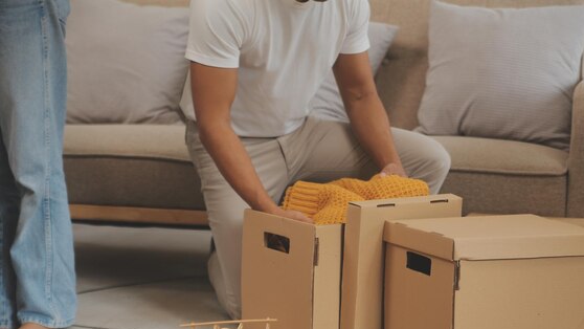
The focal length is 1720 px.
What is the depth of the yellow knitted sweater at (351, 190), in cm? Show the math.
Edges: (282, 206), (429, 192)
True size ≈ 33.7 cm
Size in pixels = sqrt((429 - 282)^2 + (206 - 192)^2) = 148 px
Distance from the camera = focal length * true size / size in pixels = 1720 * 33.7 / 148 = 391.6 cm
